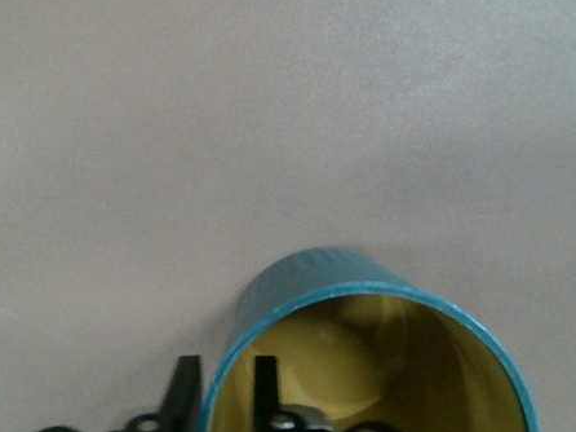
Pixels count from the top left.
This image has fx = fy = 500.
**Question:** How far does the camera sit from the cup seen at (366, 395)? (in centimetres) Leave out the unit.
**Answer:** 20.6

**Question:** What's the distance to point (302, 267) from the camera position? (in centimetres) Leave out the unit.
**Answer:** 18.0

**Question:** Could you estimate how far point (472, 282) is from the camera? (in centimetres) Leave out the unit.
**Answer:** 21.5

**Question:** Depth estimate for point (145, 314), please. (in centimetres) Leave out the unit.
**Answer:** 21.3

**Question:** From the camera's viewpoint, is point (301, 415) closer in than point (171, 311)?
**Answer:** yep

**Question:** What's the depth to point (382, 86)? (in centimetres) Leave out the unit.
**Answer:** 20.9

